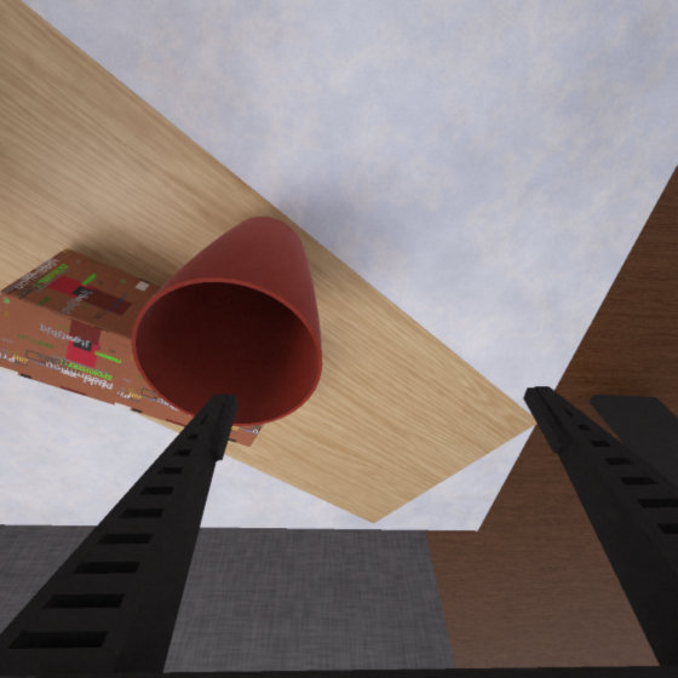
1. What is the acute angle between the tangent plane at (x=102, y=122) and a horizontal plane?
~0 degrees
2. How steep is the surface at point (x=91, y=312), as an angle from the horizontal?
~90 degrees
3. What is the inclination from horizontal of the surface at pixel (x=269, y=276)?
~87 degrees
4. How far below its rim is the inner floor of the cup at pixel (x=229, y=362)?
~11.2 cm
